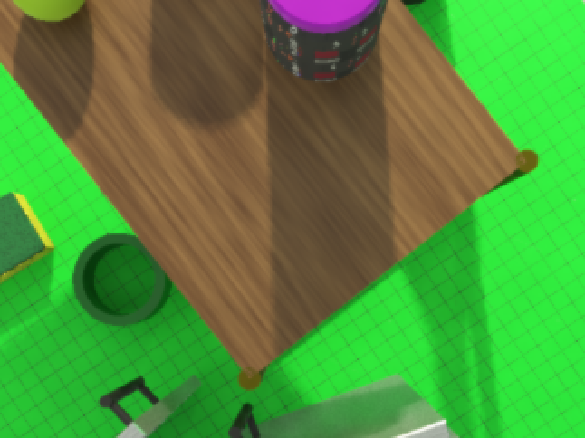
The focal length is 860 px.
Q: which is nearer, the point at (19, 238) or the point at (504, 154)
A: point at (504, 154)
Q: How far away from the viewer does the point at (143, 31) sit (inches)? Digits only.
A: 26.7
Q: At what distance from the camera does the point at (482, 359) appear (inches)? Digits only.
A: 36.4
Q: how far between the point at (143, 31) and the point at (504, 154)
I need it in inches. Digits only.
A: 11.5
